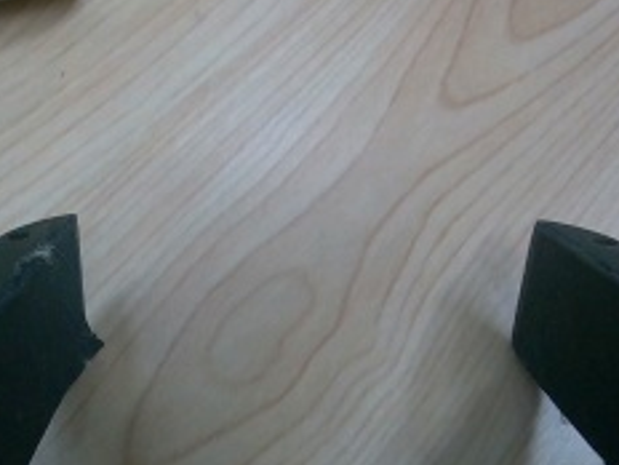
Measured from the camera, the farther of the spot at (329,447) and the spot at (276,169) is the spot at (276,169).
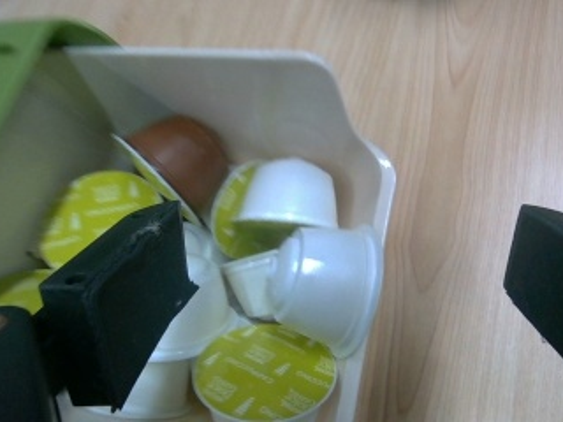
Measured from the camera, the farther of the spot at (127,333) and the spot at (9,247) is the spot at (9,247).
